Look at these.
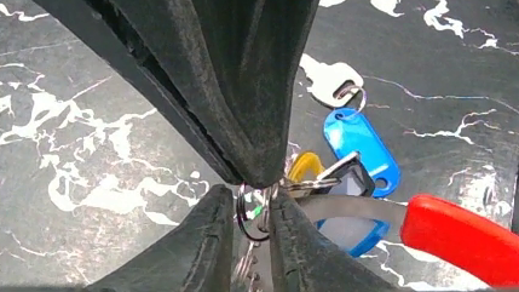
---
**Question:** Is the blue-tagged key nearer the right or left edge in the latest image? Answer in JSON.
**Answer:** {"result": "right"}

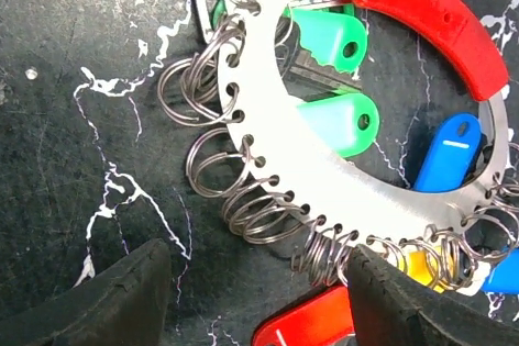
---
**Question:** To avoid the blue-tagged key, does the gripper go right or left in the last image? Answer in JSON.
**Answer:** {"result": "left"}

